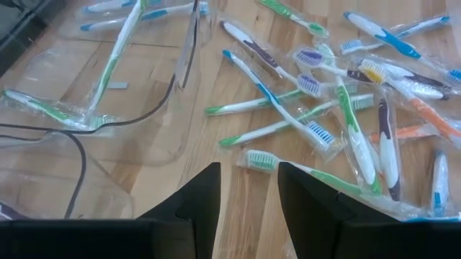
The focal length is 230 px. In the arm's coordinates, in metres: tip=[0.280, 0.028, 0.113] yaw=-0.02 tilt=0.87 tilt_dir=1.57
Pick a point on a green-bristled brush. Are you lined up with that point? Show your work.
Green-bristled brush: at (260, 160)
Going straight down, the gripper lands at: (247, 218)
Offset right in the picture ≈ 0.014 m
Offset up in the picture ≈ 0.053 m
Picture right, in the arm's axes = (cos(yaw), sin(yaw)) = (cos(-0.02), sin(-0.02)) = (1.000, -0.020)
Picture up, in the arm's axes = (-sin(yaw), cos(yaw)) = (0.020, 1.000)
Move = offset right × picture right + offset up × picture up = 0.014 × (1.000, -0.020) + 0.053 × (0.020, 1.000) = (0.015, 0.053) m
Goal = tip + move = (0.280, 0.028) + (0.015, 0.053) = (0.295, 0.081) m
Length of the move = √(0.015² + 0.053²) = 0.055 m
Lined up (within 0.02 m)? 0.055 ≥ 0.02, so no
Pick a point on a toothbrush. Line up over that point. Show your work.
Toothbrush: at (315, 29)
Going straight down, the gripper lands at: (247, 218)
Offset right in the picture ≈ 0.108 m
Offset up in the picture ≈ 0.256 m
Picture right, in the arm's axes = (cos(yaw), sin(yaw)) = (cos(-0.02), sin(-0.02)) = (1.000, -0.020)
Picture up, in the arm's axes = (-sin(yaw), cos(yaw)) = (0.020, 1.000)
Move = offset right × picture right + offset up × picture up = 0.108 × (1.000, -0.020) + 0.256 × (0.020, 1.000) = (0.113, 0.254) m
Goal = tip + move = (0.280, 0.028) + (0.113, 0.254) = (0.393, 0.282) m
Length of the move = √(0.113² + 0.254²) = 0.278 m
Lined up already (within 0.02 m)? 0.278 ≥ 0.02, so no
